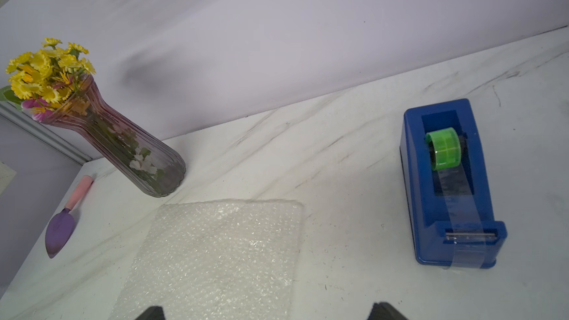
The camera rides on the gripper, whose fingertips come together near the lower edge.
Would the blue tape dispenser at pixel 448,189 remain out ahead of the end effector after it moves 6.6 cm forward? Yes
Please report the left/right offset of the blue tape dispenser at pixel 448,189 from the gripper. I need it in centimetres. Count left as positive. -16.2
